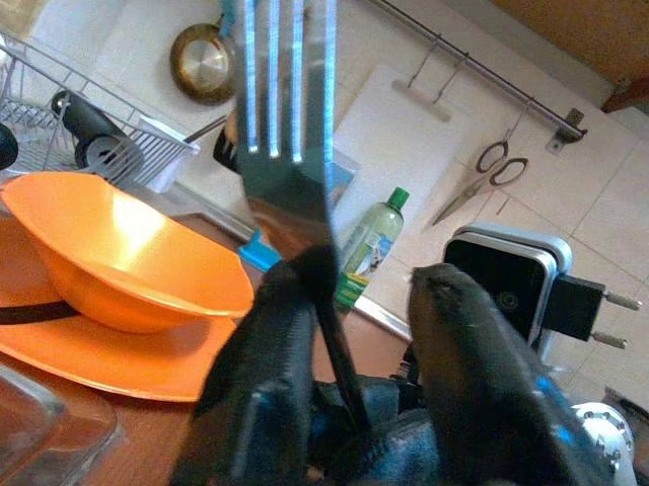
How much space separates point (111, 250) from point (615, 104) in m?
0.861

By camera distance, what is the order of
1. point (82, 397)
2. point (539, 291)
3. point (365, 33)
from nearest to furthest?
point (539, 291) → point (82, 397) → point (365, 33)

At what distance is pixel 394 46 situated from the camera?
75.3cm

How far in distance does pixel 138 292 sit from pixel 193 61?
2.220 ft

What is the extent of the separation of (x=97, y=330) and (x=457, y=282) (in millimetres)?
265

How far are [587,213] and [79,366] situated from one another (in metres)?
0.893

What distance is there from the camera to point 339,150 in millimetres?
783

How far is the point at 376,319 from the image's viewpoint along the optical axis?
2.618 feet

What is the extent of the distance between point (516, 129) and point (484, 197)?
0.145 meters

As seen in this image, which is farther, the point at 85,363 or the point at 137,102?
the point at 137,102

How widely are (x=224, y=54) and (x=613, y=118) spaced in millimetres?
757

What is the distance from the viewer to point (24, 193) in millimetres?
255

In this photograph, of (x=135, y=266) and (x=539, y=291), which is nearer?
(x=539, y=291)

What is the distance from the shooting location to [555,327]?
0.167 m

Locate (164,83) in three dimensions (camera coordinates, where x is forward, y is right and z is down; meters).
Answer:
(0.790, -0.318, -0.323)

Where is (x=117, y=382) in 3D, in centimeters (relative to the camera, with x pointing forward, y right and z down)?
(22.9, -11.9, 7.6)

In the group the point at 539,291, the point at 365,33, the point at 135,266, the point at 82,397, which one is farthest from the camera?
the point at 365,33

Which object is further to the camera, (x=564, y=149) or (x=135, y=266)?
(x=564, y=149)

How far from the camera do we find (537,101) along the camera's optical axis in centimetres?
76.9

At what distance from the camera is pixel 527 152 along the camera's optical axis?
31.01 inches

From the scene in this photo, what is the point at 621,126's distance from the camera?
781 mm

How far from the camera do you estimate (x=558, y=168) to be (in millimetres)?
794

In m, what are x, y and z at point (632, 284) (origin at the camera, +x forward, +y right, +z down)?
(0.832, 0.630, 0.074)
